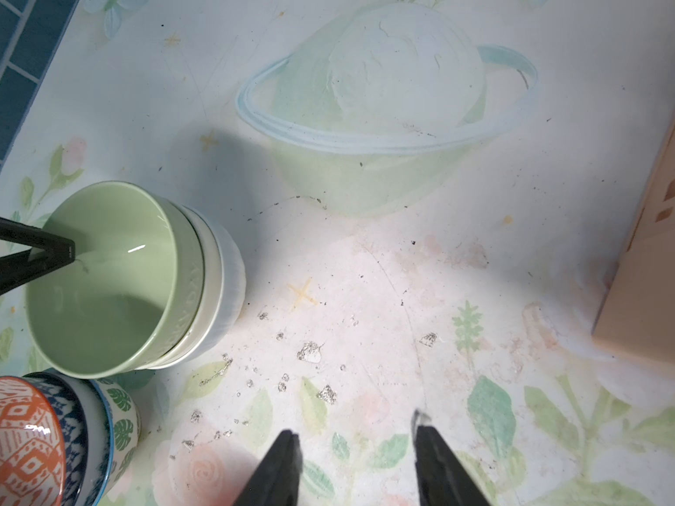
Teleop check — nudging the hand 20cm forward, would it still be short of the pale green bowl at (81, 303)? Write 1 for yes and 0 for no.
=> 0
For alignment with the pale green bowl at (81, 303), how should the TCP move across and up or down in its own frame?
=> 19.3cm left, 2.6cm down
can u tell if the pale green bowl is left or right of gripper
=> Left
